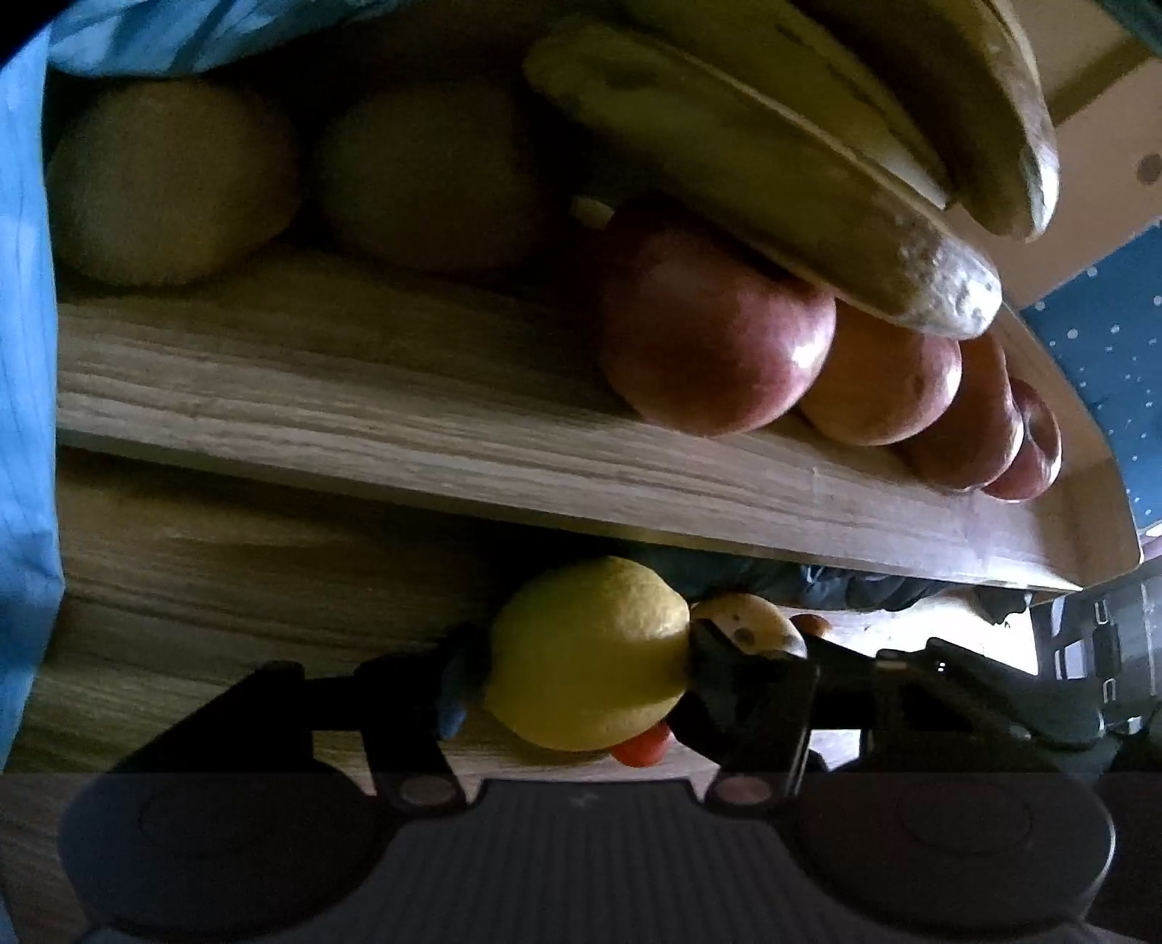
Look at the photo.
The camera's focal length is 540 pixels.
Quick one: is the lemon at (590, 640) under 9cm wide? yes
